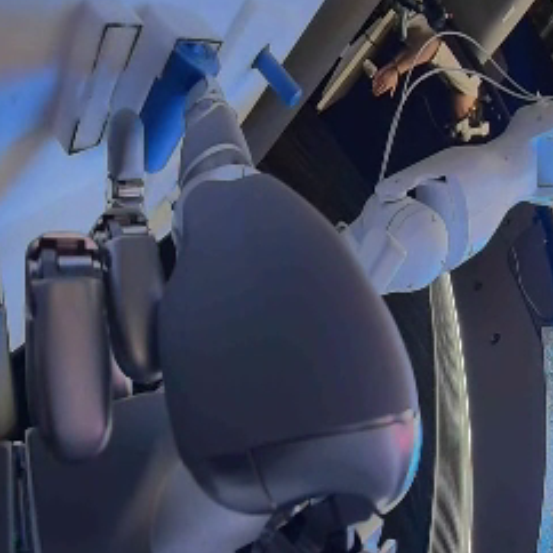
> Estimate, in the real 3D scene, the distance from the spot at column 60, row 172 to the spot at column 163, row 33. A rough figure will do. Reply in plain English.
About 8 centimetres, straight-line.
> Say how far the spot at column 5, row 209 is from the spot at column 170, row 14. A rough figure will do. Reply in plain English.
About 11 centimetres apart.
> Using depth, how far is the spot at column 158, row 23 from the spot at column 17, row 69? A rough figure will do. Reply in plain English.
Straight line: 6 centimetres.
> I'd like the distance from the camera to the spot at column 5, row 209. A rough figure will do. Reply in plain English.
That's 11 centimetres.
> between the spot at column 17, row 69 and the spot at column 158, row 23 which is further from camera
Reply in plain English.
The more distant is the spot at column 158, row 23.
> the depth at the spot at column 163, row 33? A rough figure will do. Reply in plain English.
Around 10 centimetres.
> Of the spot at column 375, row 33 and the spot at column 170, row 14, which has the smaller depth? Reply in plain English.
The spot at column 170, row 14 sits closer.
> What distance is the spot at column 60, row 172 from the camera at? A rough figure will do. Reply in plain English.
Maybe 13 centimetres.
